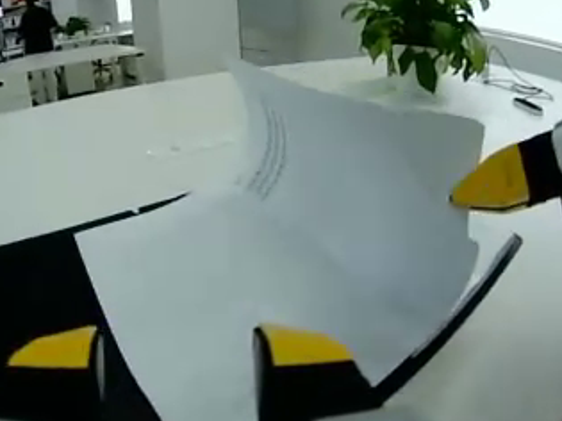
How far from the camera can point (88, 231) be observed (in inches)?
14.00

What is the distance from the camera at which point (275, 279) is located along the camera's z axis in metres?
0.304

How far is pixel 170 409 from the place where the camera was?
19.9 centimetres

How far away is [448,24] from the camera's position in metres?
0.756

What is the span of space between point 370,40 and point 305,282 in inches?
32.62

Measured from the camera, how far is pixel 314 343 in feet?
0.352

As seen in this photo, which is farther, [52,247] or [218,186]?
[218,186]

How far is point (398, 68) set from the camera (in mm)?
865

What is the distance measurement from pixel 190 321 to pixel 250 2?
3.766 metres

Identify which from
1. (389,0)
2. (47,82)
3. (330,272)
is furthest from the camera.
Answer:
(47,82)

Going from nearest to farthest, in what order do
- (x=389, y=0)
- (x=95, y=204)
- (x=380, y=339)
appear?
(x=380, y=339), (x=95, y=204), (x=389, y=0)

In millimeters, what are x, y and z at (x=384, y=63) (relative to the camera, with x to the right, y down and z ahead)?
(451, -573, 1422)

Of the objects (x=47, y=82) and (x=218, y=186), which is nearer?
(x=218, y=186)

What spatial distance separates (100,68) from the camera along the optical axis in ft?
13.758

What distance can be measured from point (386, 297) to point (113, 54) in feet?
7.925

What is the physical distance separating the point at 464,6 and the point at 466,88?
312 mm

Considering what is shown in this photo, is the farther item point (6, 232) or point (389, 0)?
point (389, 0)

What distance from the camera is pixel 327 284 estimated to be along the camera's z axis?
0.299 metres

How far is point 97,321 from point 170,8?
9.205 feet

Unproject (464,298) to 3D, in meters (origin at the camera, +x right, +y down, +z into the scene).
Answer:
(0.153, 0.074, 0.276)

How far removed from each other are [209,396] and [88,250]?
0.202 meters

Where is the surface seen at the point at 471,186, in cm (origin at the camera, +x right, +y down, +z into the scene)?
(10.2, -0.9, 18.0)

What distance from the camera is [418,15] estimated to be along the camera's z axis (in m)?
0.808
